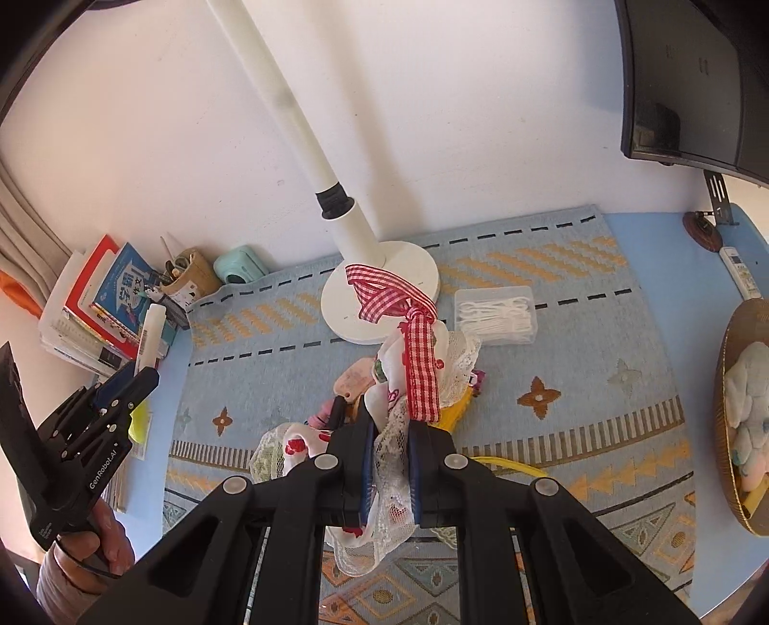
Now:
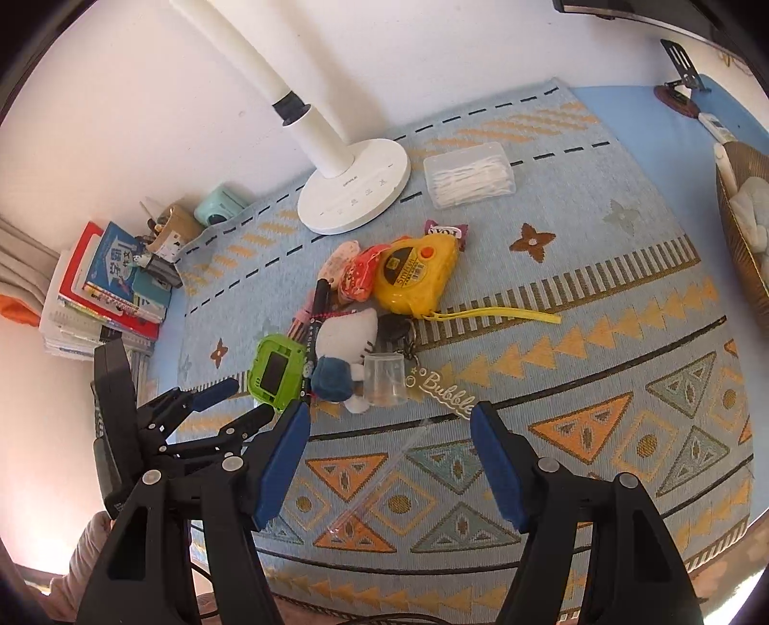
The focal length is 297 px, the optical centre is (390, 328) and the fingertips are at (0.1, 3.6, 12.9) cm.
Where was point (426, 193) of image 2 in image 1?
[451, 323]
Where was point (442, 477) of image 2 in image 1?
[423, 582]
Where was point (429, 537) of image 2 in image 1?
[404, 623]
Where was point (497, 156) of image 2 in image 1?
[524, 298]
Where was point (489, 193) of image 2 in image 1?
[510, 340]
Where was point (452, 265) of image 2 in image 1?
[463, 409]
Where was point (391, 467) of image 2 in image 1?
[381, 569]
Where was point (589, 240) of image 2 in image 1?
[589, 401]
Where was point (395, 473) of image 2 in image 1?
[383, 574]
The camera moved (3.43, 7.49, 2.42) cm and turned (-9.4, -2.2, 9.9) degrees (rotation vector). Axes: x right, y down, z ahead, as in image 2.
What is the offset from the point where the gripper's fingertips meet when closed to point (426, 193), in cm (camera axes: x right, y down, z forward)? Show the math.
Match in image 1: (451, 323)
Lens distortion: too large to triangulate
Depth ≈ 29.7 cm
Right of the camera ≈ 3.9 cm
Down from the camera ≈ -14.8 cm
From the fingertips = (right, down, depth) - fingertips = (3.9, -14.8, 29.7) - (0.1, 3.6, 12.9) = (3.8, -18.4, 16.8) cm
If I closed now, would that point be between the fingertips? no
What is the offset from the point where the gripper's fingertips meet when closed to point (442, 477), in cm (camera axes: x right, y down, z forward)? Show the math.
Match in image 1: (423, 582)
Lens distortion: too large to triangulate
Depth ≈ 20.4 cm
Right of the camera ≈ 4.0 cm
Down from the camera ≈ 11.3 cm
From the fingertips = (right, down, depth) - fingertips = (4.0, 11.3, 20.4) - (0.1, 3.6, 12.9) = (3.9, 7.7, 7.5) cm
If I closed now, would that point be between the fingertips? no
